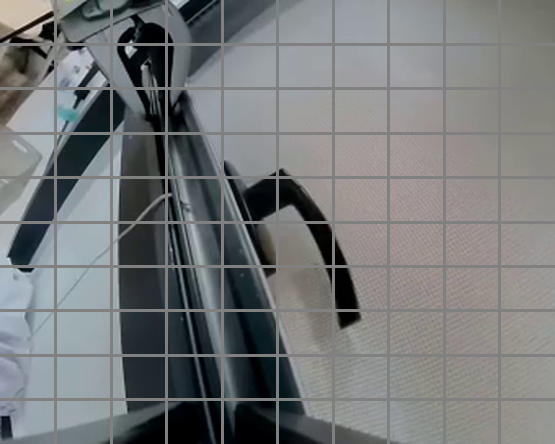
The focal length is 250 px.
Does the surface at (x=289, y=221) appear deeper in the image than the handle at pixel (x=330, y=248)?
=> yes
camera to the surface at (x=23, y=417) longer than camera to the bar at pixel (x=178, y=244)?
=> yes
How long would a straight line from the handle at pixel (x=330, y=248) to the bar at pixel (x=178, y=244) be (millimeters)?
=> 96 millimeters
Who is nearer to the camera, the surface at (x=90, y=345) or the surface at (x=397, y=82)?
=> the surface at (x=397, y=82)
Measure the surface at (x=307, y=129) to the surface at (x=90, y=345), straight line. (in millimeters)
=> 447 millimeters
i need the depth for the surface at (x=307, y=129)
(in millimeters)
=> 257 millimeters
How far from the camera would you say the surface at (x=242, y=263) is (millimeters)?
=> 132 millimeters
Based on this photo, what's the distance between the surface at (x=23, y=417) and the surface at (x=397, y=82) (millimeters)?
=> 1070 millimeters
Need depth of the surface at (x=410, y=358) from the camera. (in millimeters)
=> 135 millimeters
